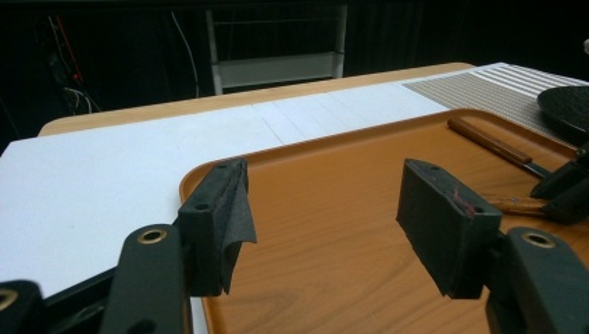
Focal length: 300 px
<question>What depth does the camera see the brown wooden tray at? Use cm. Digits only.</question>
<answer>20.8</answer>
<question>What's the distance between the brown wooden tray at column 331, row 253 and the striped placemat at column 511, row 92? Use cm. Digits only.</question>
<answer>44.8</answer>
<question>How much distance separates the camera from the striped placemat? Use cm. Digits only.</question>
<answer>46.9</answer>
